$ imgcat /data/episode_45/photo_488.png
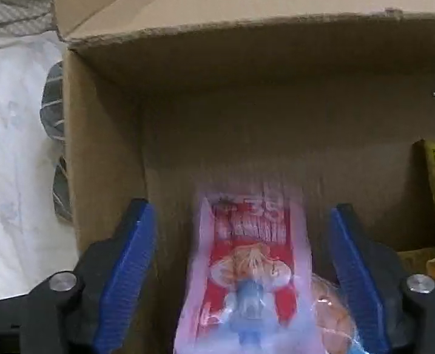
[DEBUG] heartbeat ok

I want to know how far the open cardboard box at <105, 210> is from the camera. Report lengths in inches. approx. 5.9 inches
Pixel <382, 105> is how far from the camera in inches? approx. 8.6 inches
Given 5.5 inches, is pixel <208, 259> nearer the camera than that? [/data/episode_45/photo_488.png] no
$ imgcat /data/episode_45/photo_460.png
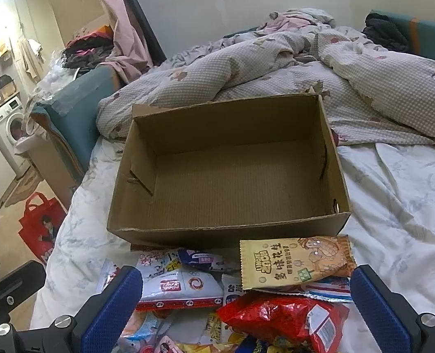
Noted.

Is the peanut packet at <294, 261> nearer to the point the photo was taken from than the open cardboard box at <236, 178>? yes
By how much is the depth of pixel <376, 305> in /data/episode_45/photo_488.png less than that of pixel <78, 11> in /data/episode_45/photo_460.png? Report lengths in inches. 45.1 inches
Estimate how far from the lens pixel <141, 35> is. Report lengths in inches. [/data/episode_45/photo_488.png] approx. 4.8 inches
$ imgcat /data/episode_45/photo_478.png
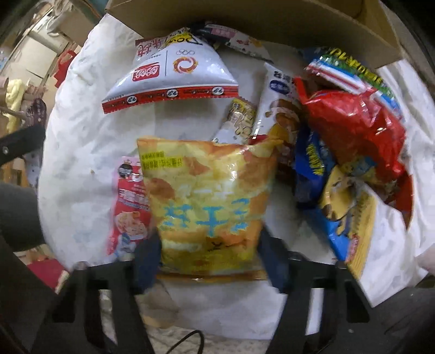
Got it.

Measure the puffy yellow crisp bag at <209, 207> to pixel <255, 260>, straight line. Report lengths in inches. approx. 1.8 inches
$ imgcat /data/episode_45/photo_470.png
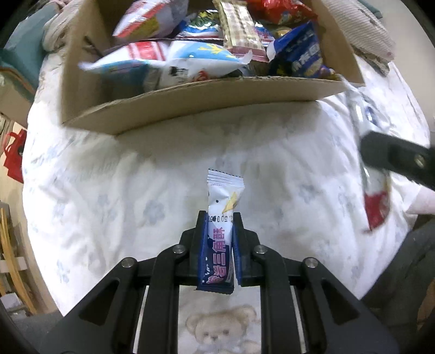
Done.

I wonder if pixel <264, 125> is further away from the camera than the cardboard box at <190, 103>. yes
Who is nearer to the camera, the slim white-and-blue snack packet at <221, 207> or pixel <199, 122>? the slim white-and-blue snack packet at <221, 207>
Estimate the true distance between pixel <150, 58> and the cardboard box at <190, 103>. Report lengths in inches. approx. 2.0 inches
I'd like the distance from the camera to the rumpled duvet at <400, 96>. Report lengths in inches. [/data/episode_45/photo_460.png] approx. 14.7 inches
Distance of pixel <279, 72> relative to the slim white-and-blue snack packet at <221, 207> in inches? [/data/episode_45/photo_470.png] approx. 4.3 inches
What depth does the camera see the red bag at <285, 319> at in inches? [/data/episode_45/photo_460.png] approx. 6.6 inches
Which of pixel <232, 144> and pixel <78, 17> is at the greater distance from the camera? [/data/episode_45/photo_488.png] pixel <232, 144>
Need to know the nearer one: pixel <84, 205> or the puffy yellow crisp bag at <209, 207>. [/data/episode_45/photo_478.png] the puffy yellow crisp bag at <209, 207>
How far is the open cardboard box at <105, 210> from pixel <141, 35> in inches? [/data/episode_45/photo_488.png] approx. 2.8 inches
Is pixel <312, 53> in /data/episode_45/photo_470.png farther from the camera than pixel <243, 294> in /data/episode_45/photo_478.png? no
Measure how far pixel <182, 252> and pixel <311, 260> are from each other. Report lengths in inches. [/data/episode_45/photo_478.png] approx. 3.9 inches
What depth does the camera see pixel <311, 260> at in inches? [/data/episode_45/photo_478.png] approx. 4.1 inches
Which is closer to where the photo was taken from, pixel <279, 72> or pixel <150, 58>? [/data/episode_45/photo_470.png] pixel <150, 58>
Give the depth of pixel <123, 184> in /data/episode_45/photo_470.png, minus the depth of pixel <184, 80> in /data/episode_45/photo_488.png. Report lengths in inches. -1.6 inches
